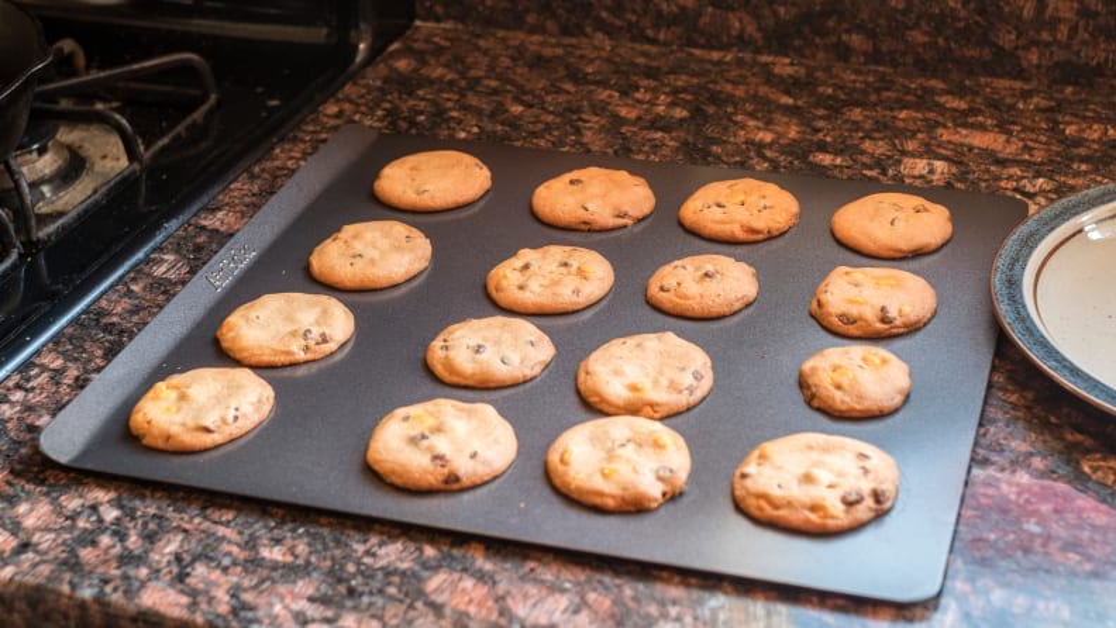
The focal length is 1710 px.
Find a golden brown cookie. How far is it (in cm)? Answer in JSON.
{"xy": [816, 483], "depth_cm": 74.4}
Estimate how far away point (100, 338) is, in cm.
86.6
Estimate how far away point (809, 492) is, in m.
0.740
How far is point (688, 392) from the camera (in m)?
0.808
